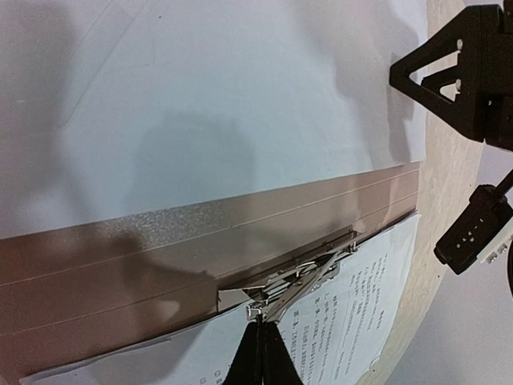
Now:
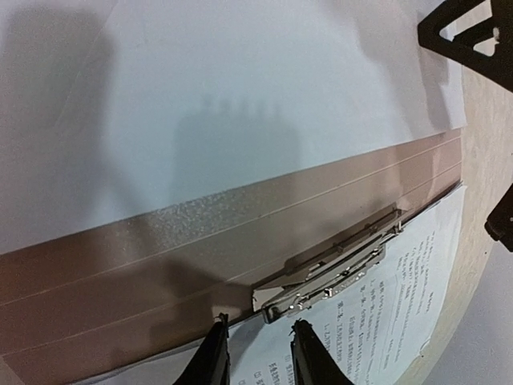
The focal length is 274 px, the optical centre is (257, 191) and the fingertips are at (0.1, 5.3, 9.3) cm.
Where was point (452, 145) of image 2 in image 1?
[410, 176]
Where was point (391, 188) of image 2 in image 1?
[349, 211]
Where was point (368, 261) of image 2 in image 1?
[323, 275]
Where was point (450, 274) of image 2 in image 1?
[401, 295]
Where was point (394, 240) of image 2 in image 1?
[349, 258]
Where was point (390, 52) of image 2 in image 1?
[362, 90]
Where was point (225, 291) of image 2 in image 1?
[193, 291]
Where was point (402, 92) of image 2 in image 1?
[368, 127]
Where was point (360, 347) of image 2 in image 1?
[312, 356]
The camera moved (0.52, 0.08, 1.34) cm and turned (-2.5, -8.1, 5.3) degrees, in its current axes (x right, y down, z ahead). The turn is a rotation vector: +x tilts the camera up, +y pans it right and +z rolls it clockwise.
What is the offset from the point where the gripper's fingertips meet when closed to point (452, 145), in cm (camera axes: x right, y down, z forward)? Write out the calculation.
Match in image 1: (410, 176)
Lens distortion: too large to triangulate
Estimated depth ≈ 17.0 cm
Right of the camera ≈ 14.8 cm
Down from the camera ≈ -3.5 cm
Offset = (right, down, depth) - fingertips = (14.8, -3.5, 17.0) - (0.1, 5.3, 9.3) = (14.7, -8.8, 7.7) cm
Between the fingers? no
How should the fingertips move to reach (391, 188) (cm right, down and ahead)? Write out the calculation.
Match in image 1: (349, 211)
Lens distortion: too large to triangulate
Estimated depth ≈ 13.5 cm
Right of the camera ≈ 7.2 cm
Down from the camera ≈ -0.2 cm
Offset = (right, down, depth) - fingertips = (7.2, -0.2, 13.5) - (0.1, 5.3, 9.3) = (7.1, -5.5, 4.2) cm
Between the fingers? no
